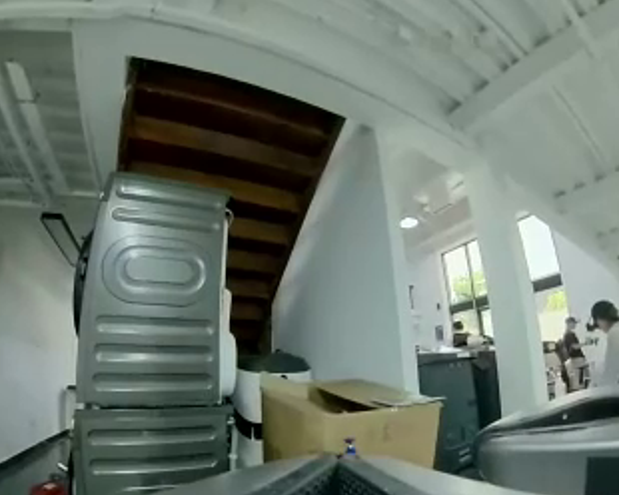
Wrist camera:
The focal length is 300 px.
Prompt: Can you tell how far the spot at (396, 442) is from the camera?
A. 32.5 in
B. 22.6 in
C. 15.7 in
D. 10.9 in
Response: A

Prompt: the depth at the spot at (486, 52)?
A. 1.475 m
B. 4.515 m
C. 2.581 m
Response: A

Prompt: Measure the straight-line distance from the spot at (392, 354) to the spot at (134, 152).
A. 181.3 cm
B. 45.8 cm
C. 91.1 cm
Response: A

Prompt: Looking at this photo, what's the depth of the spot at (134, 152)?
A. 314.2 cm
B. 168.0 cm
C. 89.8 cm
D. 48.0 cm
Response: B

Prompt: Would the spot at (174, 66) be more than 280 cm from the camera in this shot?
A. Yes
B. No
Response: B

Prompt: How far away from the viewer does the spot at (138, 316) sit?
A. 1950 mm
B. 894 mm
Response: B

